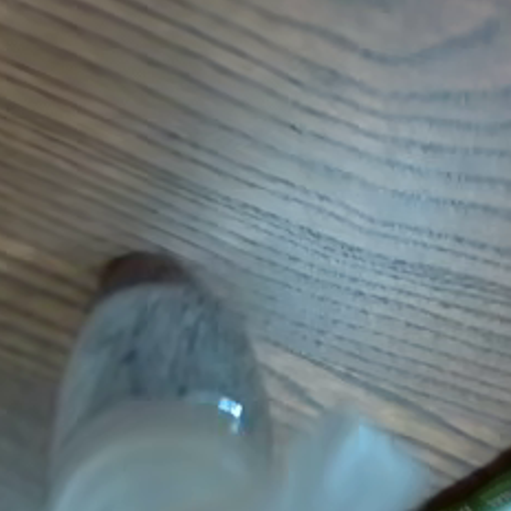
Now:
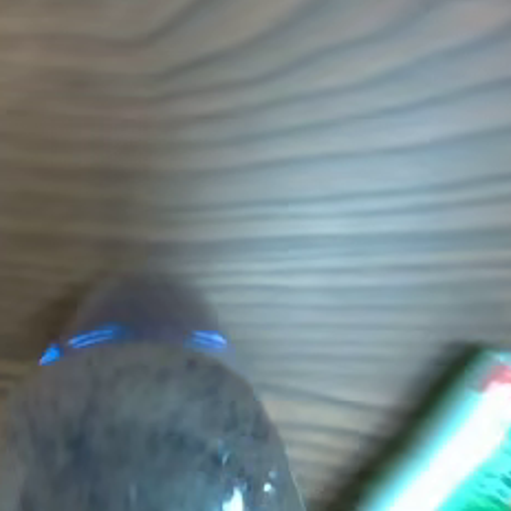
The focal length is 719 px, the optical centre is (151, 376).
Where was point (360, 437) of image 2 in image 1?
[469, 469]
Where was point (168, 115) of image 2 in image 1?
[398, 135]
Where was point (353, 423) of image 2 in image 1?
[467, 456]
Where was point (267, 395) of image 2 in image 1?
[401, 410]
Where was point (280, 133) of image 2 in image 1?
[489, 181]
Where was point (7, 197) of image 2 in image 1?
[230, 163]
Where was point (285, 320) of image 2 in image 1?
[437, 347]
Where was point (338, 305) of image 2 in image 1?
[486, 347]
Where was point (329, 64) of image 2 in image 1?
out of view
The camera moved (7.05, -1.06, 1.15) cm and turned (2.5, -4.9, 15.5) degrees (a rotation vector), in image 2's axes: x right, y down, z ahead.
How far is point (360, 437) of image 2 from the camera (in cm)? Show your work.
Match in image 1: (469, 469)
Lens distortion: small
Without the rotation = (469, 469) rotated by (-2.5, 4.9, -15.5) degrees = (565, 404)
Disparity in x = 565 - 360 = 205 px
Pixels from centre = 565 - 151 = 414 px
Depth = (focal length × move right - pixels from centre × move ahead) / disparity = (719 × 7.05 - 414 × 1.15) / 205 = (5068.95 - 476.1) / 205 = 4592.85 / 205 = 22.4 cm
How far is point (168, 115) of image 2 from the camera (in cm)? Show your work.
Match in image 1: (398, 135)
Lens distortion: small
Without the rotation = (398, 135) rotated by (-2.5, 4.9, -15.5) degrees = (392, 97)
Disparity in x = 392 - 168 = 224 px
Pixels from centre = 392 - 151 = 241 px
Depth = (focal length × move right - pixels from centre × move ahead) / disparity = (719 × 7.05 - 241 × 1.15) / 224 = (5068.95 - 277.15) / 224 = 4791.8 / 224 = 21.4 cm
